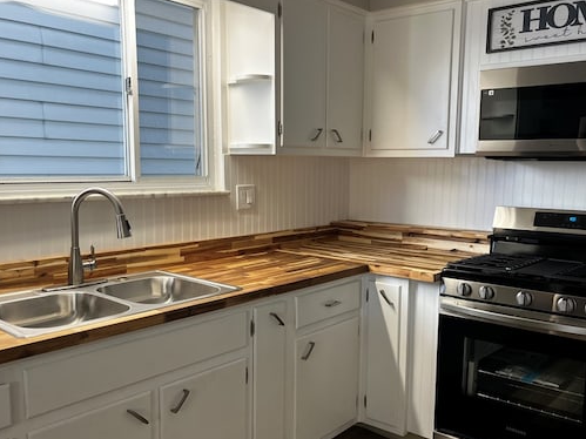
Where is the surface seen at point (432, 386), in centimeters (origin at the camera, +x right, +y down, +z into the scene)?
(61, 73, 246)

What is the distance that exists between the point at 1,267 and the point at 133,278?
1.49 feet

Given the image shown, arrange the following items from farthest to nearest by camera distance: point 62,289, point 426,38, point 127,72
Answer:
point 426,38 > point 127,72 > point 62,289

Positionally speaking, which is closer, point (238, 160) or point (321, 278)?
point (321, 278)

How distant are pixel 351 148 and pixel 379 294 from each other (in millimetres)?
825

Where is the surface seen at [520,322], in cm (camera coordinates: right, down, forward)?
(88, 40, 216)

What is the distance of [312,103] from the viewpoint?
2.72 m

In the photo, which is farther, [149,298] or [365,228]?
[365,228]

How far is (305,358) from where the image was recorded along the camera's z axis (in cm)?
233

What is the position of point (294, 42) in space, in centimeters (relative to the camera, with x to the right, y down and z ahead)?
(1, -79, 260)

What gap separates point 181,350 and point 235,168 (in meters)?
1.14

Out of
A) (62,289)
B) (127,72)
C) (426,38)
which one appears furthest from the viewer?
(426,38)

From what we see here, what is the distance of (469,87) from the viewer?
2692mm

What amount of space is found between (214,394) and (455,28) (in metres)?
1.98

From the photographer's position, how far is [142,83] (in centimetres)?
244

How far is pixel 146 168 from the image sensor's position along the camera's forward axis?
2487 mm

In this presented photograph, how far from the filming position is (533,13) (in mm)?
2495

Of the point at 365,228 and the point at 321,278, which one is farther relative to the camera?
the point at 365,228

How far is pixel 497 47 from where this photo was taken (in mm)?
2595

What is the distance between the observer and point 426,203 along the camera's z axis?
308 cm

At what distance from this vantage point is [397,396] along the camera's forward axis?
8.38 ft

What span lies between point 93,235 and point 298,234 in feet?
3.91

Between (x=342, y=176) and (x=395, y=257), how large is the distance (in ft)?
2.68
